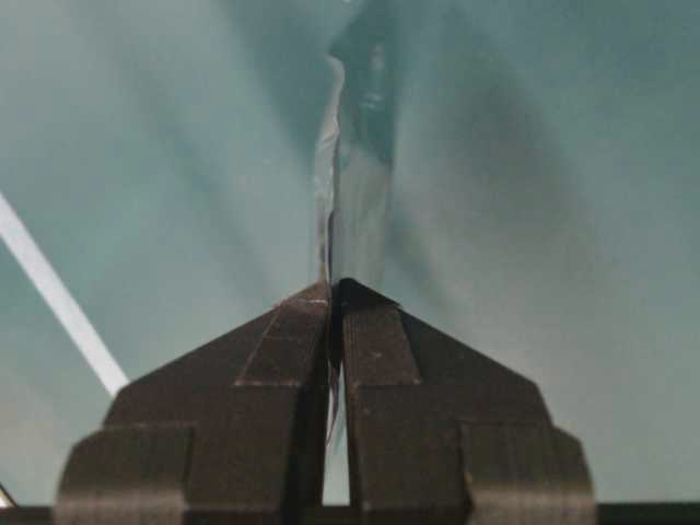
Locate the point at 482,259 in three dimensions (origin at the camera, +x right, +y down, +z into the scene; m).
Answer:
(0.065, -0.006, 0.336)

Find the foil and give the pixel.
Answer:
(352, 213)

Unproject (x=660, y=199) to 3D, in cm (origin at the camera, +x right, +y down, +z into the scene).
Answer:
(13.9, -3.3, 31.5)

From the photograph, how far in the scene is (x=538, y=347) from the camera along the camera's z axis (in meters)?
0.348

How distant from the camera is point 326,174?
328mm

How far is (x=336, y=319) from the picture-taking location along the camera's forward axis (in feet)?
0.462

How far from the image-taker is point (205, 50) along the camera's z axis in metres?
0.318

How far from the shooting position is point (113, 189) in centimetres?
34.9

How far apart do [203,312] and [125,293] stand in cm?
4.2

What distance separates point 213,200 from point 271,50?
0.077 m

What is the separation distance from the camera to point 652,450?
1.178 ft

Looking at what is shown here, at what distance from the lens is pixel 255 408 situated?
8.6 centimetres

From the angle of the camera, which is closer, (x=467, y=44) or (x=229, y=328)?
(x=467, y=44)

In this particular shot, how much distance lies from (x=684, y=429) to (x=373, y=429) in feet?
1.048

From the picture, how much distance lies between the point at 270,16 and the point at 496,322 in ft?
0.577

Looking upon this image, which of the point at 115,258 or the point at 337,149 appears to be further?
the point at 115,258

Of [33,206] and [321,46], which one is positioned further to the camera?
[33,206]

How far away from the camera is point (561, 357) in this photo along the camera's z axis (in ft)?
1.144
